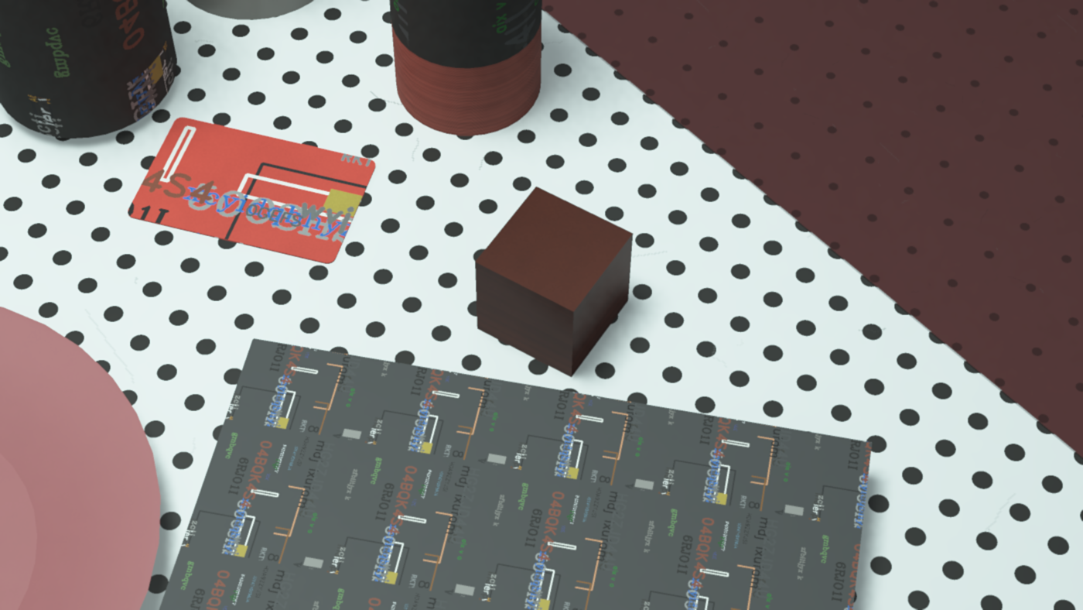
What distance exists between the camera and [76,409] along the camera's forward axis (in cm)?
70.3

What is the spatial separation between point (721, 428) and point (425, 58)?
0.630 ft

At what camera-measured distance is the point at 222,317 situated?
0.744 metres

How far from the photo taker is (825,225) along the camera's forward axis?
6.346 feet

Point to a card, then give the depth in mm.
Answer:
[253,190], 780 mm

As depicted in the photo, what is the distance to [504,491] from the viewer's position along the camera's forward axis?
2.214 ft

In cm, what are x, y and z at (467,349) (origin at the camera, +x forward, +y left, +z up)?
(73.7, 2.8, -1.7)

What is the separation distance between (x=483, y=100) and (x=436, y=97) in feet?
0.062

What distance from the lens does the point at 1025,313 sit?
1874 mm

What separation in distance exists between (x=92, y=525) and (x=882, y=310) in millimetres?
301

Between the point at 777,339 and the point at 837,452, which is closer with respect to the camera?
the point at 837,452

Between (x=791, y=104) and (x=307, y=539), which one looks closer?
(x=307, y=539)

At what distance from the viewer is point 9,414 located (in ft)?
2.323

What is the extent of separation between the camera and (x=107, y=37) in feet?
2.464

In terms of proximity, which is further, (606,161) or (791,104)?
(791,104)

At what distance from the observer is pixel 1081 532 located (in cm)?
69.2

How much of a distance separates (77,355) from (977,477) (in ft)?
1.070

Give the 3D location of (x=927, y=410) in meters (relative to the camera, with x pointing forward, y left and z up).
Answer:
(0.722, -0.141, -0.039)
